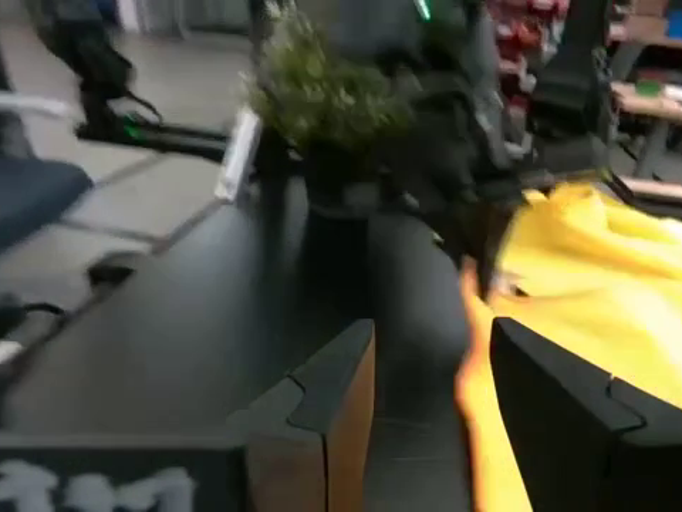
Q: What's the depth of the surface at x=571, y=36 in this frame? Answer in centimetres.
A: about 46.0 cm
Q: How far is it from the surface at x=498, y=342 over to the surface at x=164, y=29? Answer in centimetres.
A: about 635.8 cm
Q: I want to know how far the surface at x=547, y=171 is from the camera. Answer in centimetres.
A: about 26.8 cm
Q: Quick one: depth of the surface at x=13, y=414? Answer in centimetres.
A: about 25.6 cm
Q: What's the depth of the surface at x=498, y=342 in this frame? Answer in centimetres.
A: about 9.4 cm
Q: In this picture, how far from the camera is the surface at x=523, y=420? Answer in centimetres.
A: about 8.1 cm
